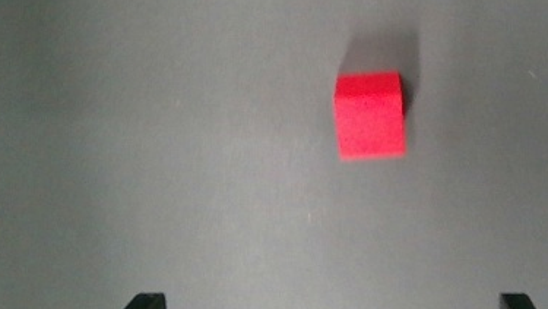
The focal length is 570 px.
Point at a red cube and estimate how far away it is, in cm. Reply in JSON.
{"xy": [370, 98], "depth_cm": 29.7}
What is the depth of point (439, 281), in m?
0.394
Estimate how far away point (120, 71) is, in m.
0.330
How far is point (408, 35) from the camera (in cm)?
31.8
